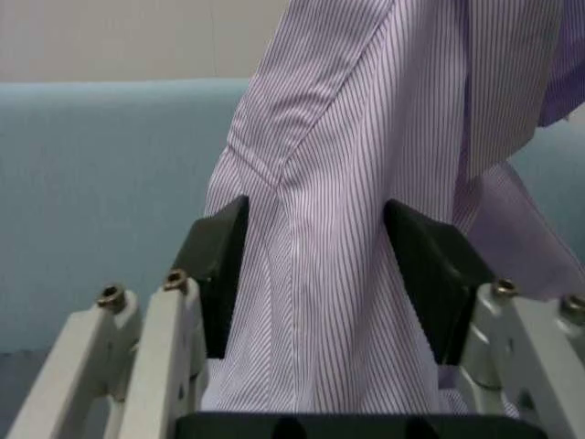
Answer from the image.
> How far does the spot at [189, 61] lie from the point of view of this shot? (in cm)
Somewhere near 67.3 cm.
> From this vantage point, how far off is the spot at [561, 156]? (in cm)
Depth: 61.3 cm.
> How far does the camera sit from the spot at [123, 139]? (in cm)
About 54.3 cm from the camera.
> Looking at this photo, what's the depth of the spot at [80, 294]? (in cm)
Approximately 56.0 cm.
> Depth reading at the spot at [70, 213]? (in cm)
It's about 53.6 cm away.
